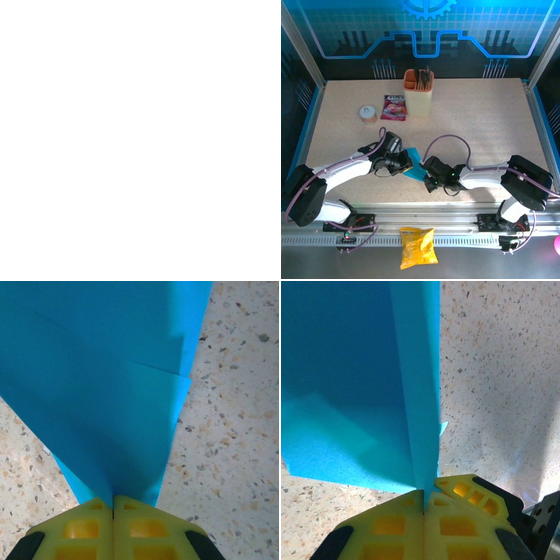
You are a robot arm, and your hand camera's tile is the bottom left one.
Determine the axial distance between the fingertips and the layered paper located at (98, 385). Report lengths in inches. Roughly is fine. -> Estimated 1 in.
